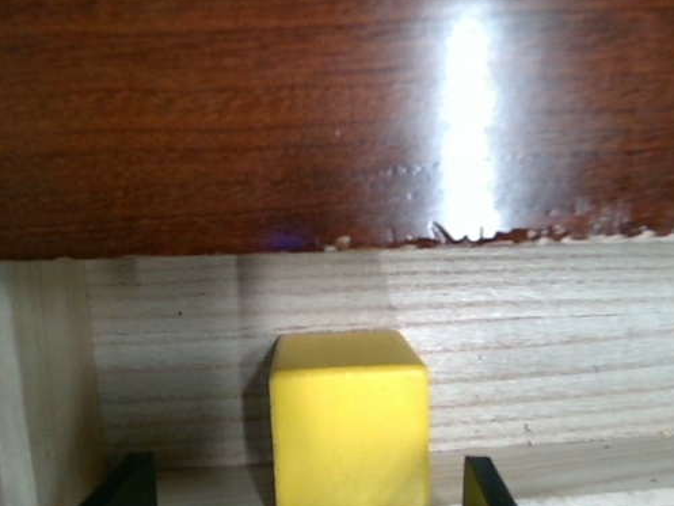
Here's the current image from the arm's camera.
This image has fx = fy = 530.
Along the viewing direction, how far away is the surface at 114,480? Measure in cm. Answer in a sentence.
The surface at 114,480 is at a depth of 12.8 centimetres.
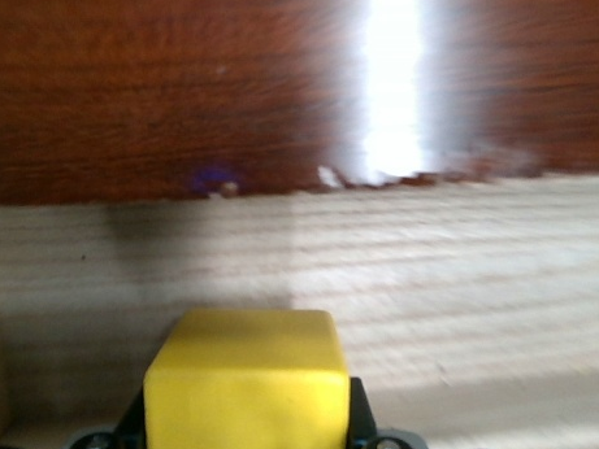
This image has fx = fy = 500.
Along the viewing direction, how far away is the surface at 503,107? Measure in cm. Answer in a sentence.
The surface at 503,107 is at a depth of 10.6 centimetres.
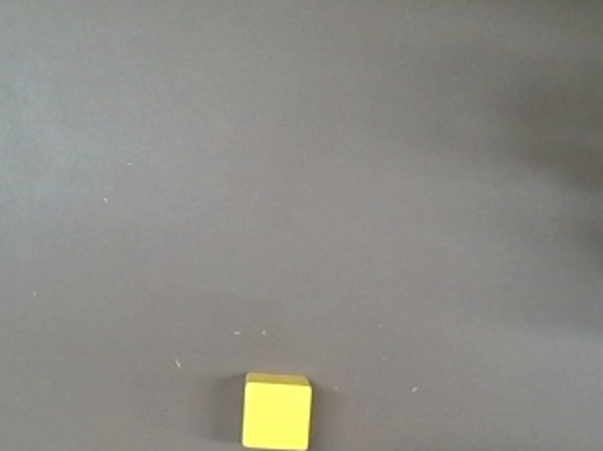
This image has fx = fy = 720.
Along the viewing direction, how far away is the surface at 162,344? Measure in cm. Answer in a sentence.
The surface at 162,344 is at a depth of 57.5 centimetres.
